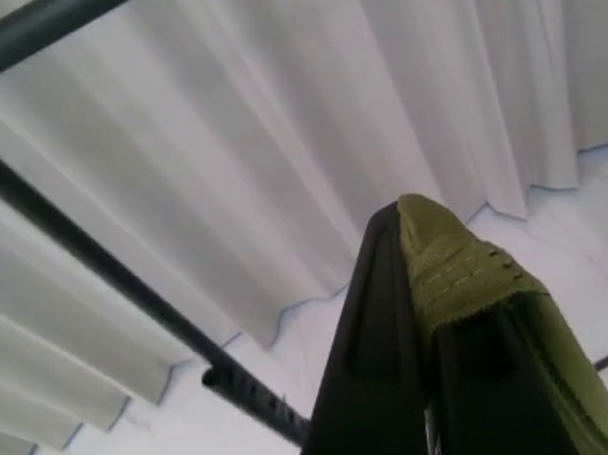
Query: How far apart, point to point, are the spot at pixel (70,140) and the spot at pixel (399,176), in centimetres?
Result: 74.7 cm
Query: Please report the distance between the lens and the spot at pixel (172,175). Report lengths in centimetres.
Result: 116.3 cm
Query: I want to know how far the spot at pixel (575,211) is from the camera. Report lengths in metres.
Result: 1.341 m
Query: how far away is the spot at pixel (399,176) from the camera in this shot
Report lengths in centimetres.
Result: 131.5 cm
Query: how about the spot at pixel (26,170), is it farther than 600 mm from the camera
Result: yes
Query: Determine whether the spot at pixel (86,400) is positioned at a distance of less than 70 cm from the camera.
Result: no
